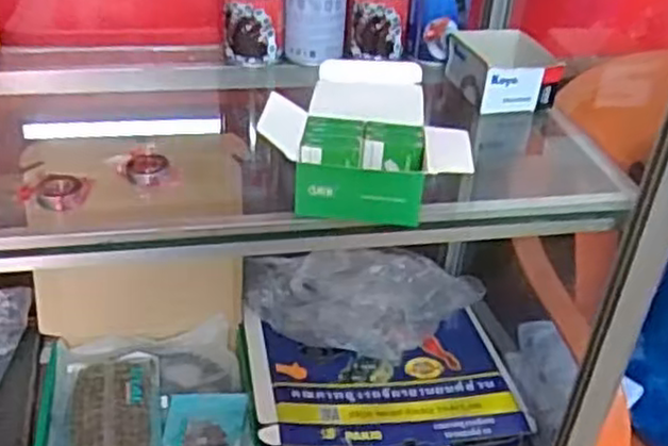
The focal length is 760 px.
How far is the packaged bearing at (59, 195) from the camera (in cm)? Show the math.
Edges: (18, 189), (87, 196)
True size ≈ 5.2 cm
Size in pixels = √((87 - 18)² + (196 - 189)²) = 69 px
Distance from the camera = focal length × true size / size in pixels = 760 × 5.2 / 69 = 57.3 cm
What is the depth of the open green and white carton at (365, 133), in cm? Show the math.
Edges: (257, 132), (468, 133)
True size ≈ 17.2 cm
Size in pixels = √((468 - 257)² + (133 - 132)²) = 211 px
Distance from the camera = focal length × true size / size in pixels = 760 × 17.2 / 211 = 62.0 cm
